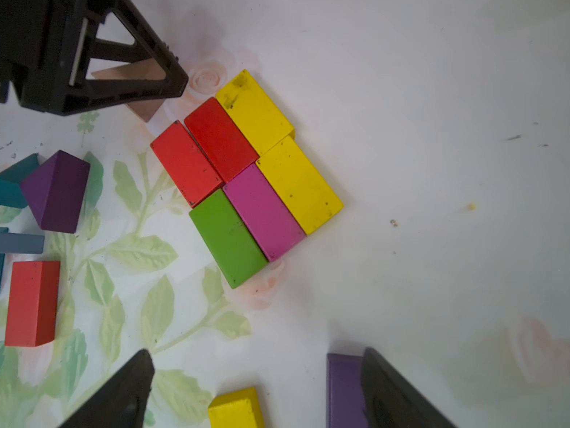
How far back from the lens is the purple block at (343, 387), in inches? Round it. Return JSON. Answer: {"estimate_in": 6}
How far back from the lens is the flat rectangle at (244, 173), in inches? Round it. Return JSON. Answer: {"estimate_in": 7}
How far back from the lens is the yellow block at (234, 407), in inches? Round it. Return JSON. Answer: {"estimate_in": 6}
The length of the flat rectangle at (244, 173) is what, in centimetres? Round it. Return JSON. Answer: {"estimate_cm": 6}
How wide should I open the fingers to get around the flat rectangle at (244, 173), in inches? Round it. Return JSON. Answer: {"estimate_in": 1}
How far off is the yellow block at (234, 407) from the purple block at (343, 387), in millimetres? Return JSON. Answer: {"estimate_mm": 68}
